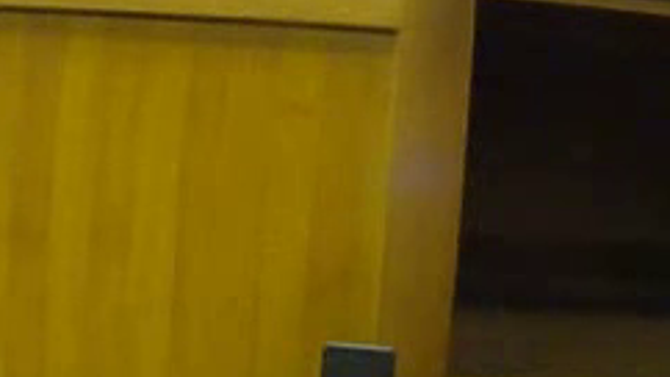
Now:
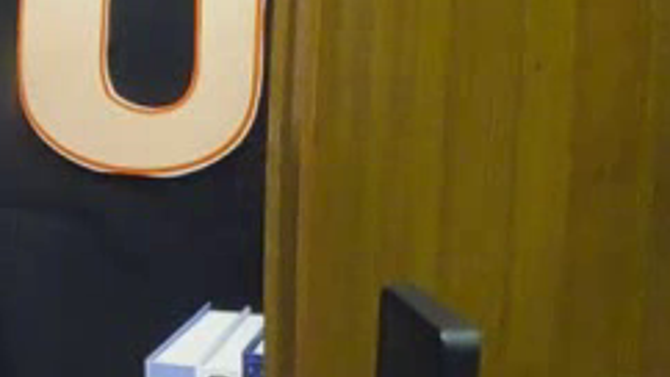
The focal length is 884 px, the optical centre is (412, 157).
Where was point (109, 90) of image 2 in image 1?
out of view
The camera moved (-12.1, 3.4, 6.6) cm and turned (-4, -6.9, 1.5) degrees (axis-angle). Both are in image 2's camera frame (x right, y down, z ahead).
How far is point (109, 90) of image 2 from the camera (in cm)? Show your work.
Same point in image 1: out of view, so can't triangulate
Estimated depth ≈ 91.8 cm
